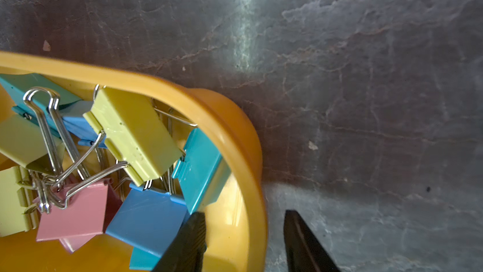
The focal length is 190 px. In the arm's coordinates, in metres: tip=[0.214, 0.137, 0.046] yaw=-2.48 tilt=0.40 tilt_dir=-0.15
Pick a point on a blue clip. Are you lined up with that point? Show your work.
Blue clip: pixel (202, 173)
Spot straight below the gripper: (259, 183)
Gap right in the image ≈ -0.026 m
Gap up in the image ≈ 0.017 m
Image right, in the arm's axes = (cos(yaw), sin(yaw)) = (cos(-2.48), sin(-2.48)) = (-0.789, -0.614)
Image up, in the arm's axes = (-sin(yaw), cos(yaw)) = (0.614, -0.789)
Move = gap right * image right + gap up * image up = -0.026 * (-0.789, -0.614) + 0.017 * (0.614, -0.789) = (0.031, 0.003) m
New position = tip + move = (0.214, 0.137) + (0.031, 0.003) = (0.245, 0.140) m
Length of the move = sqrt(0.031^2 + 0.003^2) = 0.031 m
Lined up (within 0.02 m)? 0.031 >= 0.02, so no
